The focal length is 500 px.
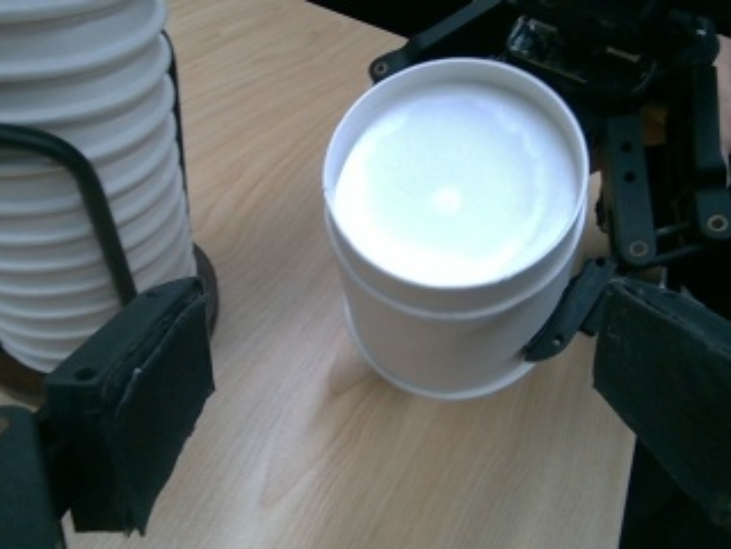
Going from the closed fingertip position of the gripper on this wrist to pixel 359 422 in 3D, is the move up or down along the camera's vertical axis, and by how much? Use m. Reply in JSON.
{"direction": "down", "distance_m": 0.058}

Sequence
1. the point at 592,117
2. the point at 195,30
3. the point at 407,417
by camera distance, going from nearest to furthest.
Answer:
the point at 592,117 → the point at 407,417 → the point at 195,30

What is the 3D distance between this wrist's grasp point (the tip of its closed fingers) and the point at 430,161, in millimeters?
38

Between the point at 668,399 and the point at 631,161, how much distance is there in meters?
0.102

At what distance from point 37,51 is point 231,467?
157 mm

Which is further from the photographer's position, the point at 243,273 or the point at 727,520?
the point at 243,273

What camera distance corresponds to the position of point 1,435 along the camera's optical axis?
58 mm

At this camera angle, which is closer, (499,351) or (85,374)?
(85,374)

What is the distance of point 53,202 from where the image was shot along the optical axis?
0.140 meters

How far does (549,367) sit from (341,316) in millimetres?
110

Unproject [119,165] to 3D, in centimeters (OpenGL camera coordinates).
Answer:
(-7.5, 3.3, -14.8)

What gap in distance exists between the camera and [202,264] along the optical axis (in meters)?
0.250

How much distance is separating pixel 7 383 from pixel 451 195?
19.2cm

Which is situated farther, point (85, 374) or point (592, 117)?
point (592, 117)

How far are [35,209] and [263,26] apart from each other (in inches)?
16.22

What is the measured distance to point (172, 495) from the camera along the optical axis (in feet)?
0.614

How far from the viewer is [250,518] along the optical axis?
0.186 m

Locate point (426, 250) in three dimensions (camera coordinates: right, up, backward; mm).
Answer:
(14, 6, -117)

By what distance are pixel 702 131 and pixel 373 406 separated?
160mm

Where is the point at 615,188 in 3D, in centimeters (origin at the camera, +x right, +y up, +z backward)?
(7.7, 2.7, -15.5)

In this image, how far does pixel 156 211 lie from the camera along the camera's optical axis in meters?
0.175

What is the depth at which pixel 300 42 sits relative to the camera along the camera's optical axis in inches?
18.63

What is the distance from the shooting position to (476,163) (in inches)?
4.81

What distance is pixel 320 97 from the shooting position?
0.409m

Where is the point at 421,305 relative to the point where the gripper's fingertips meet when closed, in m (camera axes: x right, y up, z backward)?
(0.007, 0.000, -0.004)

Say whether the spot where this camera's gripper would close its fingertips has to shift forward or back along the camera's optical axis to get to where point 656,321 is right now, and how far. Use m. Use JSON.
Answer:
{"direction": "back", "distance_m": 0.035}

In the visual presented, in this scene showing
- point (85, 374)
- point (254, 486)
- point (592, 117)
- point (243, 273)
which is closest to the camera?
point (85, 374)
